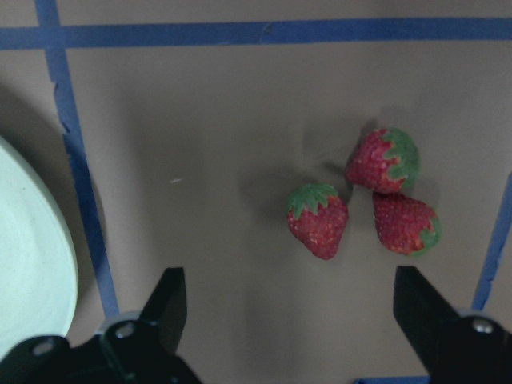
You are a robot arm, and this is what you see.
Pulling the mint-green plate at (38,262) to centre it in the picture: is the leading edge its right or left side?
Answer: right
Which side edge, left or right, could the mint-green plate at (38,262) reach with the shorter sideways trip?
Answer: left
